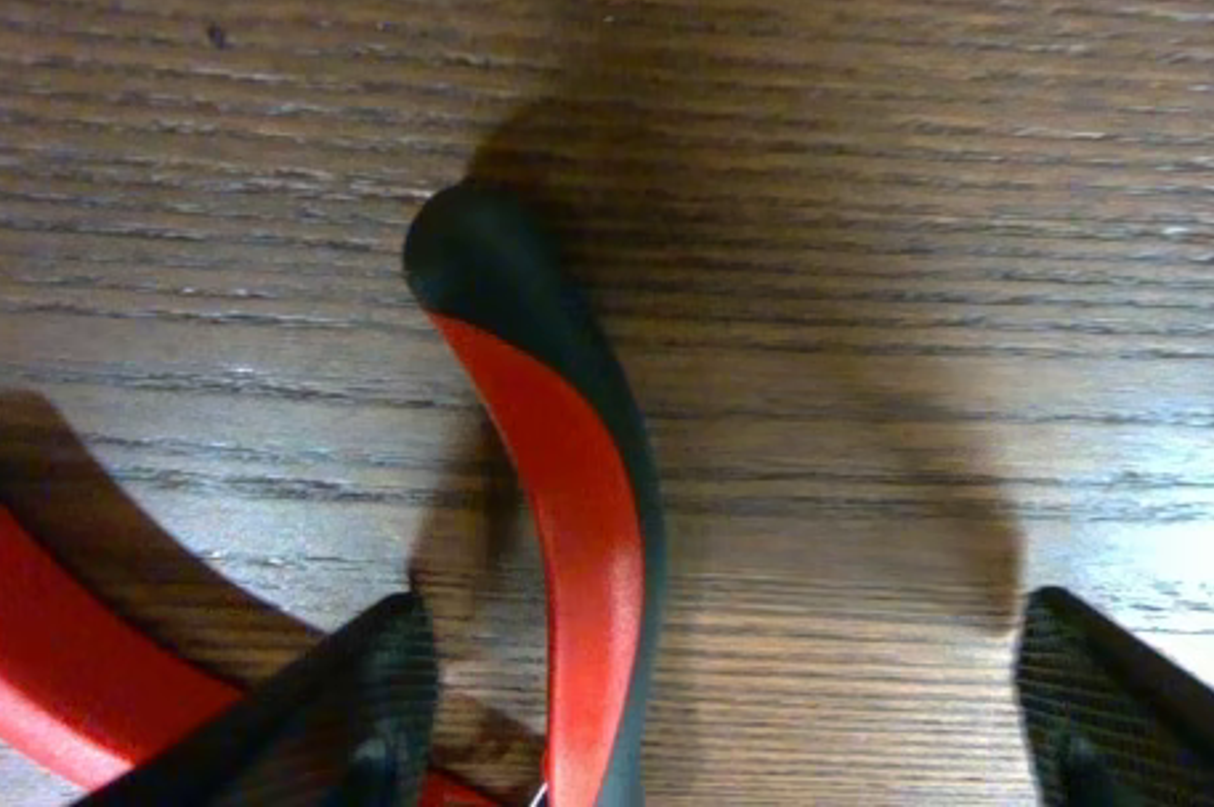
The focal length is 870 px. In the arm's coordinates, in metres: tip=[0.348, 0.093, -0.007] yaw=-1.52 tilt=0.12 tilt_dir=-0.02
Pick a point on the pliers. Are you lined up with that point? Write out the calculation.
Pliers: pixel (49, 670)
Where the gripper would land: (724, 611)
Error right in the picture ≈ -0.069 m
Error up in the picture ≈ 0.001 m
Picture right, in the arm's axes = (cos(yaw), sin(yaw)) = (cos(-1.52), sin(-1.52)) = (0.051, -0.999)
Picture up, in the arm's axes = (-sin(yaw), cos(yaw)) = (0.999, 0.051)
Move = error right × picture right + error up × picture up = -0.069 × (0.051, -0.999) + 0.001 × (0.999, 0.051) = (-0.003, 0.069) m
Target = tip + move = (0.348, 0.093) + (-0.003, 0.069) = (0.345, 0.162) m
Length of the move = √((-0.003)² + 0.069²) = 0.069 m
Lined up (within 0.02 m)? 0.069 ≥ 0.02, so no
